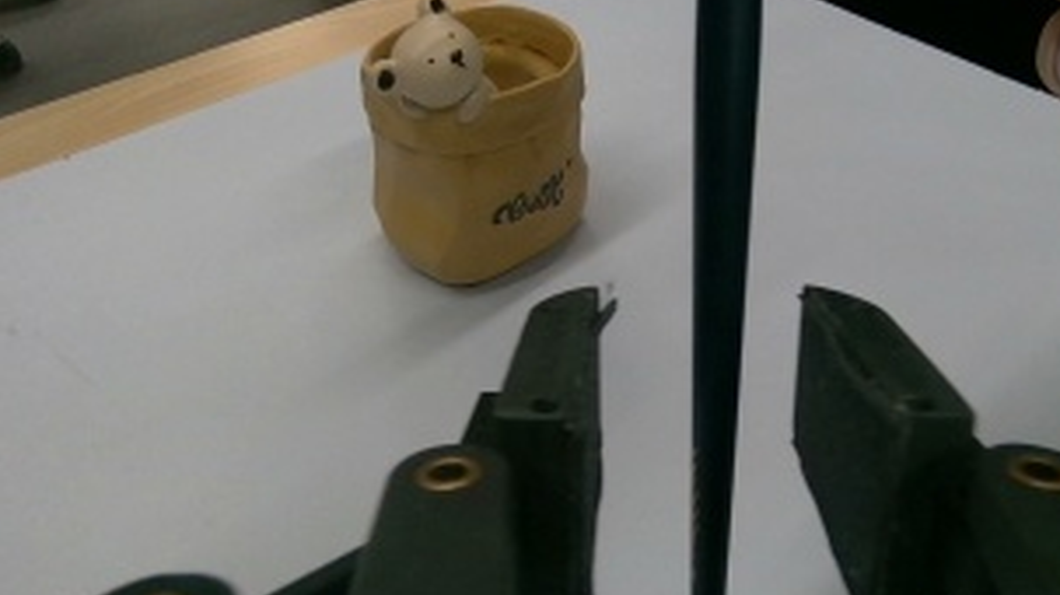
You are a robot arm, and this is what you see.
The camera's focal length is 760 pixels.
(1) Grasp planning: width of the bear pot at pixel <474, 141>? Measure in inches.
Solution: Roughly 2.8 inches
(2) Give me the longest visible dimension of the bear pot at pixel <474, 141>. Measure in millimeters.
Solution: Roughly 104 millimeters
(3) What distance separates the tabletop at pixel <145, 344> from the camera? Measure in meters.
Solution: Roughly 0.268 meters
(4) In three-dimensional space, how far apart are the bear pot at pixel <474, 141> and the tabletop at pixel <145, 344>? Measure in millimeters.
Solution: Roughly 140 millimeters
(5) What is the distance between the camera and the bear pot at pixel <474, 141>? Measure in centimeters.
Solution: Roughly 24.8 centimeters
